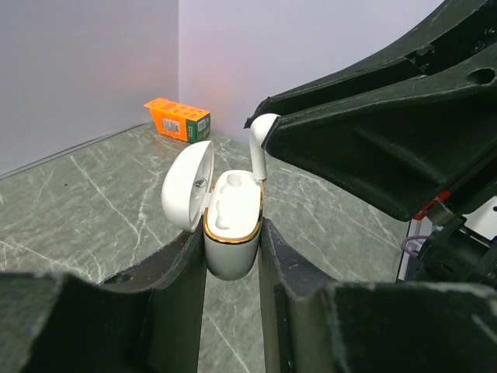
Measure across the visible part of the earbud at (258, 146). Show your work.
Actual size ≈ 2.7 cm
Endpoints: (253, 175), (266, 113)
Size in the image = sqrt((266 - 253)^2 + (175 - 113)^2) = 63 px
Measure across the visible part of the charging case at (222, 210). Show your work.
Actual size ≈ 5.1 cm
Endpoints: (178, 155), (256, 252)
Size in the image = sqrt((256 - 178)^2 + (252 - 155)^2) = 124 px
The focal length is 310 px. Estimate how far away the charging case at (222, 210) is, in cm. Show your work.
Distance = focal length * actual size / size in the image = 310 * 5.1 / 124 = 12.8 cm
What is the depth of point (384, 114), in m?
0.115
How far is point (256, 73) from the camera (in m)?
0.766
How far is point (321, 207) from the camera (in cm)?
63.8
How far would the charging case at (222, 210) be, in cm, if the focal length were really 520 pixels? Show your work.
Distance = focal length * actual size / size in the image = 520 * 5.1 / 124 = 21.4 cm
